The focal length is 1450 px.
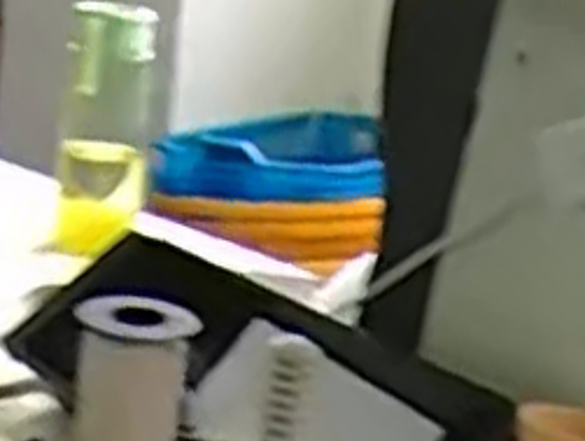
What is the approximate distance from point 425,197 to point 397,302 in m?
0.061

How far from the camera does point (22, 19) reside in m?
2.013

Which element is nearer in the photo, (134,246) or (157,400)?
(157,400)

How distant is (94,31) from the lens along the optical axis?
1.085 m

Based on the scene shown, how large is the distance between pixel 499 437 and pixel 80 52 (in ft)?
1.708

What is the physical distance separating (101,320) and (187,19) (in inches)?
50.90

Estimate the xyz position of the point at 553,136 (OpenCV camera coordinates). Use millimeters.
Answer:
(132, -43, 737)

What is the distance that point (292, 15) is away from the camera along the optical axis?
2.278 meters

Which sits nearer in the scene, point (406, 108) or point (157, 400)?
point (157, 400)

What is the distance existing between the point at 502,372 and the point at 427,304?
0.054m

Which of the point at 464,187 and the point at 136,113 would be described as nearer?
the point at 464,187

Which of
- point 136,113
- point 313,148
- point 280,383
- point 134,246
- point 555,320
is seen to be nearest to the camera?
point 280,383

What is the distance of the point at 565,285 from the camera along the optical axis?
779 mm

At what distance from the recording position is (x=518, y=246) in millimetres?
790

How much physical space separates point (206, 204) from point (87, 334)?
1.187 meters

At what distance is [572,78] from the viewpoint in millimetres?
781

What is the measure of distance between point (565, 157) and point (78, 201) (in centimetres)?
53.0

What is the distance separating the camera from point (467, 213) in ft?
2.636

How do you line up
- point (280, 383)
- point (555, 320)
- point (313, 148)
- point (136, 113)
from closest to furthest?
point (280, 383), point (555, 320), point (136, 113), point (313, 148)

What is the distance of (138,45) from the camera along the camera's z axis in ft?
3.718

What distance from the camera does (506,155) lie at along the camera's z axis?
0.792 meters

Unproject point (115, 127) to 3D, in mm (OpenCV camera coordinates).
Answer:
(-148, -78, 1207)

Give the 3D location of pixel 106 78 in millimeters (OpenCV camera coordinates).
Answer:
(-146, -111, 1129)
